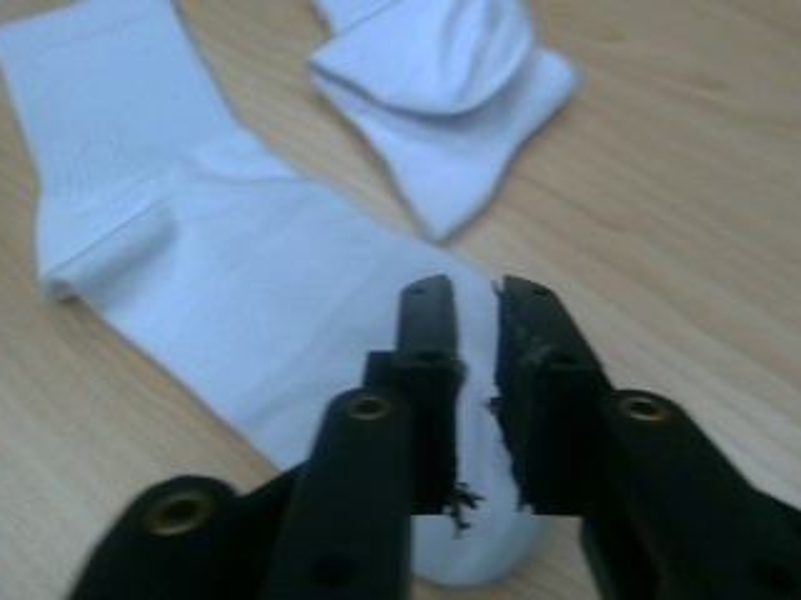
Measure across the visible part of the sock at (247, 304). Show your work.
Actual size ≈ 8.1 cm
Edge pixels: (180, 381), (342, 197)
Apparent size = √((342 - 180)² + (381 - 197)²) = 245 px
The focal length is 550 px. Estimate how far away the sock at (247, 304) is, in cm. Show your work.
Distance from the camera = focal length · actual size / apparent size = 550 · 8.1 / 245 = 18.2 cm
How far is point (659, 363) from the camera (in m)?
0.174
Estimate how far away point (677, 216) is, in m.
0.200
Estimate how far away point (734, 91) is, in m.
0.230
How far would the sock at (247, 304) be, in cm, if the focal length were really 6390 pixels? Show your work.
Distance from the camera = focal length · actual size / apparent size = 6390 · 8.1 / 245 = 211.3 cm
